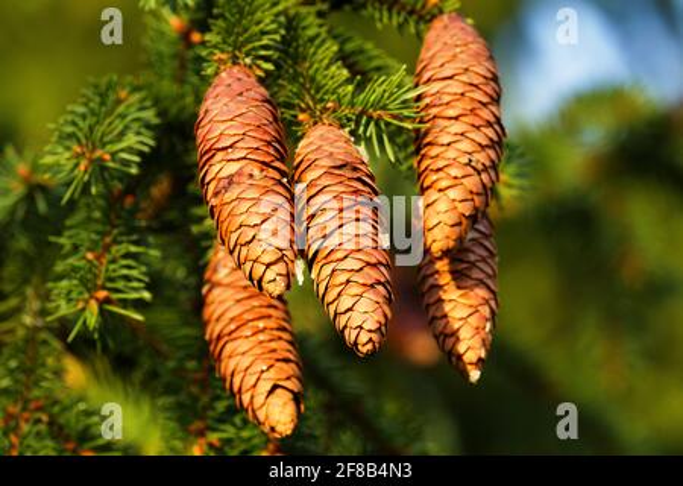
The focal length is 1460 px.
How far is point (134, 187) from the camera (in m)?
0.804
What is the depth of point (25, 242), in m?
0.859
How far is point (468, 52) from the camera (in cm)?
71.8
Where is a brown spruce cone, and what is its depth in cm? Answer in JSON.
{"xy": [456, 129], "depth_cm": 68.3}
